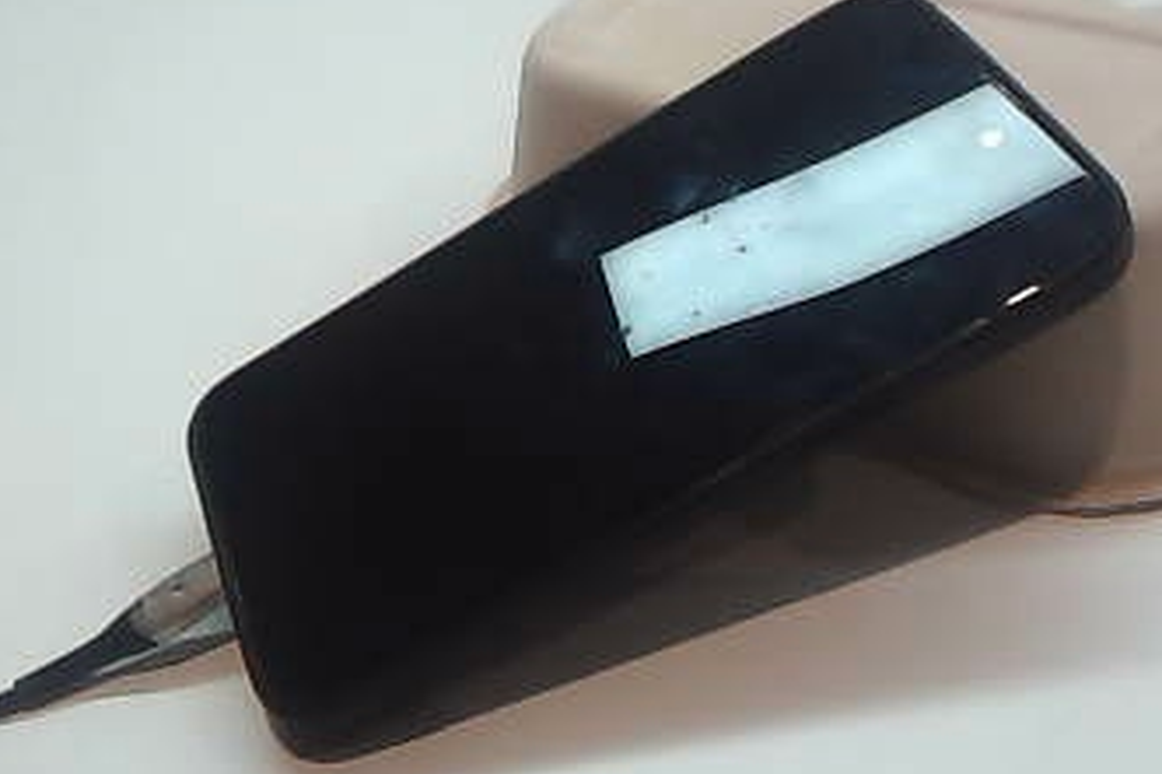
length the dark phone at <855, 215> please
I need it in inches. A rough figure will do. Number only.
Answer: 6
